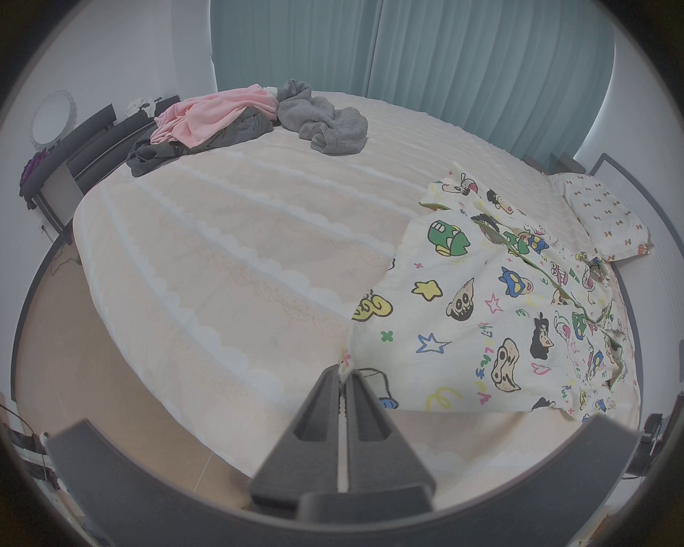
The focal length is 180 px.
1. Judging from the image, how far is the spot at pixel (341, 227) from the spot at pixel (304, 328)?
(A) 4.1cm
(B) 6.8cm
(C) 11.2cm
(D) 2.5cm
C
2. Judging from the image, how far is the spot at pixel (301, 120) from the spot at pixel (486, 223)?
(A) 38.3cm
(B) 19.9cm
A
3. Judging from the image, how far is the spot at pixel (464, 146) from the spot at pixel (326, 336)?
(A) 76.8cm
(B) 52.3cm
A
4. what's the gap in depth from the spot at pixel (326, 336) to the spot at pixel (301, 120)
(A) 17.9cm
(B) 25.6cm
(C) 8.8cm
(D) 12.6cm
A
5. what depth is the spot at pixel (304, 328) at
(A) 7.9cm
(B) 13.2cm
B
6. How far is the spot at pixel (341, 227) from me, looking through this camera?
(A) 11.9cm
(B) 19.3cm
B
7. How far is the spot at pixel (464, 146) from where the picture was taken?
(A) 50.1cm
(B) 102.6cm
A
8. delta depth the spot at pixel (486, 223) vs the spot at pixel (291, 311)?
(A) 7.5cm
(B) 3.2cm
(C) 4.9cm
C
